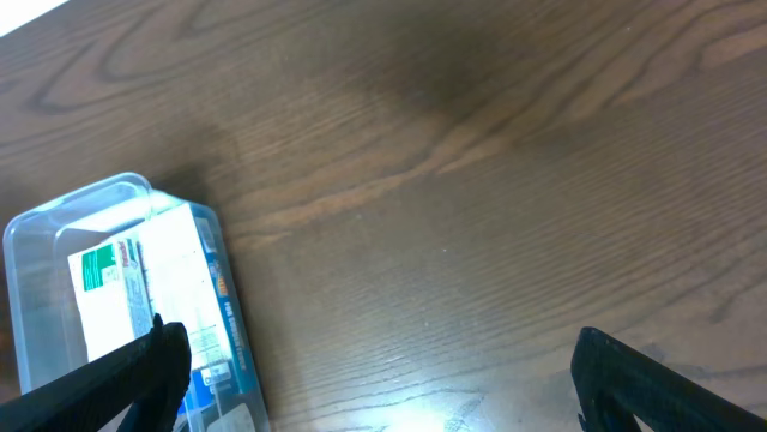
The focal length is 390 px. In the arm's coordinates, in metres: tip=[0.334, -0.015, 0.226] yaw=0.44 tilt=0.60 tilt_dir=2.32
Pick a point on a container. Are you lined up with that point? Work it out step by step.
Container: pixel (78, 220)
Going straight down, the gripper lands at: (438, 295)
Error right in the image ≈ -0.290 m
Error up in the image ≈ 0.059 m
Image right, in the arm's axes = (cos(yaw), sin(yaw)) = (cos(0.44), sin(0.44)) = (0.905, 0.426)
Image up, in the arm's axes = (-sin(yaw), cos(yaw)) = (-0.426, 0.905)
Move = error right × image right + error up × image up = -0.290 × (0.905, 0.426) + 0.059 × (-0.426, 0.905) = (-0.288, -0.070) m
Goal = tip + move = (0.334, -0.015) + (-0.288, -0.070) = (0.046, -0.085) m
Length of the move = √((-0.288)² + (-0.070)²) = 0.296 m
Lined up (within 0.02 m)? 0.296 ≥ 0.02, so no
